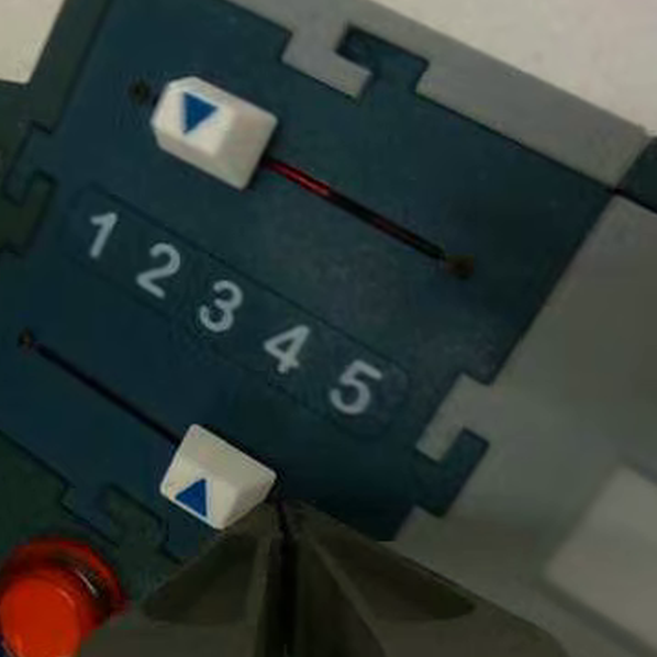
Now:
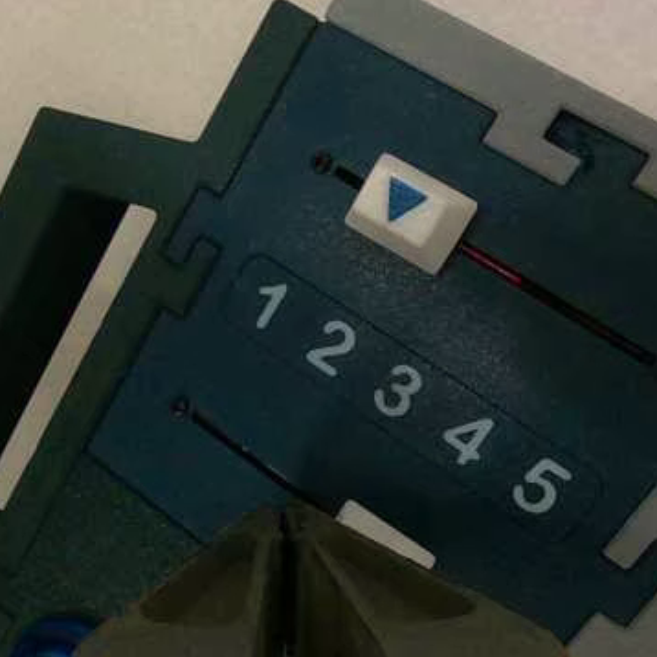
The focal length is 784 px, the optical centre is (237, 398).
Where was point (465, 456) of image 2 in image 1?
[285, 364]
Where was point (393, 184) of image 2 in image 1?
[186, 98]
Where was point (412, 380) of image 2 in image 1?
[232, 295]
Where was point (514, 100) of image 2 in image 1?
[306, 18]
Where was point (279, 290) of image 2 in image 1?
[109, 219]
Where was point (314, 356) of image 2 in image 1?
[144, 280]
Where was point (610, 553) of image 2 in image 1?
[422, 447]
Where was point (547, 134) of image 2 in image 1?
[340, 49]
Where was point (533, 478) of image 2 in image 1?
[347, 380]
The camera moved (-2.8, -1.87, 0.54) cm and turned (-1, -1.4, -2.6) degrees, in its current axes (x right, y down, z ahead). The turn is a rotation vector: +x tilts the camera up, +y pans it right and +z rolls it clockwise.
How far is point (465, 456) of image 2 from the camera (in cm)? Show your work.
In image 1: (285, 364)
Lens distortion: small
Without the rotation = (285, 364) rotated by (1, 1.4, 2.6) degrees = (306, 353)
Parallax in x = 306 − 465 = -159 px
Pixels from centre = 306 − 237 = 69 px
Depth = (focal length × move right − pixels from centre × move ahead) / parallax = (784 × (-2.8) − 69 × 0.54) / (-159) = (-2195.2 − 37.26) / (-159) = -2232.46 / (-159) = 14.0 cm
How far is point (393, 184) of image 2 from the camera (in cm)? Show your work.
In image 1: (186, 98)
Lens distortion: small
Without the rotation = (186, 98) rotated by (1, 1.4, 2.6) degrees = (219, 81)
Parallax in x = 219 − 393 = -174 px
Pixels from centre = 219 − 237 = -18 px
Depth = (focal length × move right − pixels from centre × move ahead) / parallax = (784 × (-2.8) − (-18) × 0.54) / (-174) = (-2195.2 − (-9.72)) / (-174) = -2185.48 / (-174) = 12.6 cm
